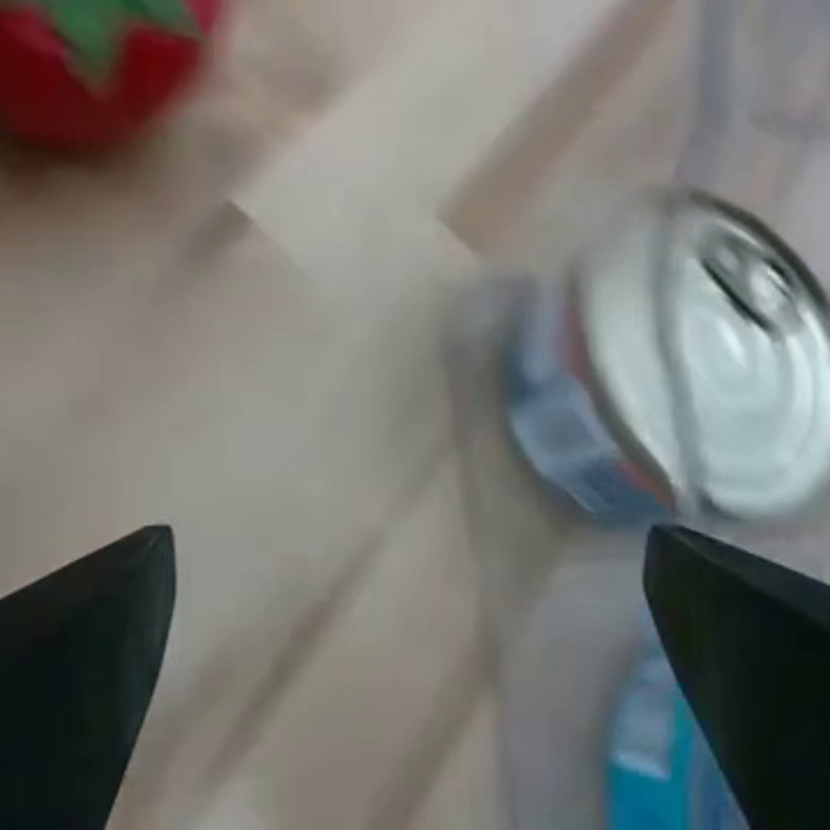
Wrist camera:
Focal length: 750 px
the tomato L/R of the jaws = Left.
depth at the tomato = 14.2 centimeters.
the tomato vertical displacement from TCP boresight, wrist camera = Up 7.1 centimeters.
